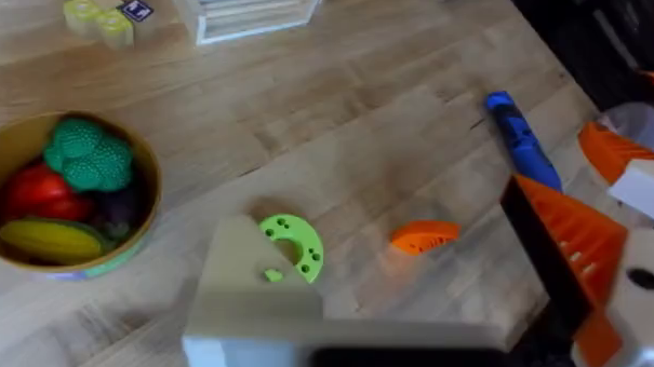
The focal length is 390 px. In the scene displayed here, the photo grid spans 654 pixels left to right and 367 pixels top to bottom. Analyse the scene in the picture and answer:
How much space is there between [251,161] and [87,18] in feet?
0.905

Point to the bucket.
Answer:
[139, 231]

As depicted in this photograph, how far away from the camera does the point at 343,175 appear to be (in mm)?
564

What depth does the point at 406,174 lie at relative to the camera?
61.1 cm

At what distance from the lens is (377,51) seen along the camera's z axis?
0.724 m

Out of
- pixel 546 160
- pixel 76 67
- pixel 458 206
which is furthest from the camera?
pixel 546 160

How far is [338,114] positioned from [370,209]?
16.2 centimetres

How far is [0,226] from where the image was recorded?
338 millimetres

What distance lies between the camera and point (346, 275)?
49.5 cm

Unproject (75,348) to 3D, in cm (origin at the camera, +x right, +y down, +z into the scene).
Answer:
(-23.2, 15.1, 35.6)

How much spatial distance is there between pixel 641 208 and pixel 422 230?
234 mm

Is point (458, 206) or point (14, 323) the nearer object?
point (14, 323)

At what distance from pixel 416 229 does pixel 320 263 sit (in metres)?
0.138

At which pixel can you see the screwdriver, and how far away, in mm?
[522,141], 696 mm

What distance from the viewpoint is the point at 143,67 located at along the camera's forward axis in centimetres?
52.1

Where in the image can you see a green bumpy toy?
(85, 153)

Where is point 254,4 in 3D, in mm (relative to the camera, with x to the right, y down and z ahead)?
(-106, -262, 578)

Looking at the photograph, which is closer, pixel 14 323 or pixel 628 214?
pixel 14 323

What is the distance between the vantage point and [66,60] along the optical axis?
1.594ft

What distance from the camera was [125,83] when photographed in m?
0.502
